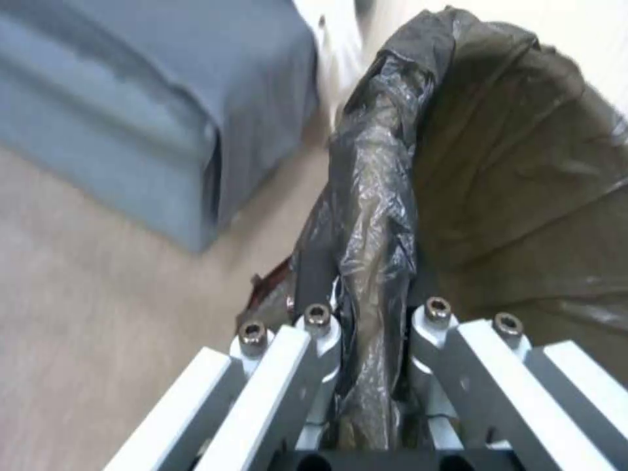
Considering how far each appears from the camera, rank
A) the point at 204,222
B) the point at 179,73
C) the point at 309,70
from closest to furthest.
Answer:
1. the point at 179,73
2. the point at 204,222
3. the point at 309,70

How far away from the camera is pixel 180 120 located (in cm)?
42.6

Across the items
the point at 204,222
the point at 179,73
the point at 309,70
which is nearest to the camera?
the point at 179,73

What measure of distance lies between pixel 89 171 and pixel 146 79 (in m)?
0.234

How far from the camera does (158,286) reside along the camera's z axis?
1.764ft

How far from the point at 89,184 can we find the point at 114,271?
0.147m

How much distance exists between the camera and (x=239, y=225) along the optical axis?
2.214ft

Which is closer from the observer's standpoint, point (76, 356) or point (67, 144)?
point (76, 356)

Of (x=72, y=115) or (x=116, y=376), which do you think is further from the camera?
(x=72, y=115)

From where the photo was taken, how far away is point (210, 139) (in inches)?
16.19

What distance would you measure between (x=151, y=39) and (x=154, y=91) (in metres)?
0.057

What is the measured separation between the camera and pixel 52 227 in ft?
1.805

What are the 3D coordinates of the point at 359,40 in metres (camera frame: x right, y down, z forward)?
(0.113, -0.370, 0.790)

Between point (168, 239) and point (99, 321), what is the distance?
16.3 centimetres

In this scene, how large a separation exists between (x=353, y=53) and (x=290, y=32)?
212mm

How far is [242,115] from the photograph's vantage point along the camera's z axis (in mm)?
427

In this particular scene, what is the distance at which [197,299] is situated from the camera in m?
0.544

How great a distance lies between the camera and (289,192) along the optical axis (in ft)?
2.581

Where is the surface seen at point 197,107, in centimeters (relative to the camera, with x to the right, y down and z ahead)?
(-14.8, -12.7, 40.8)

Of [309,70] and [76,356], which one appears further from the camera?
[309,70]

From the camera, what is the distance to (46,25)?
44.8 centimetres

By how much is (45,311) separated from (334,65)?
623 millimetres

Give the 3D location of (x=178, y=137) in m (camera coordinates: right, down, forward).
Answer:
(-0.185, -0.106, 0.437)
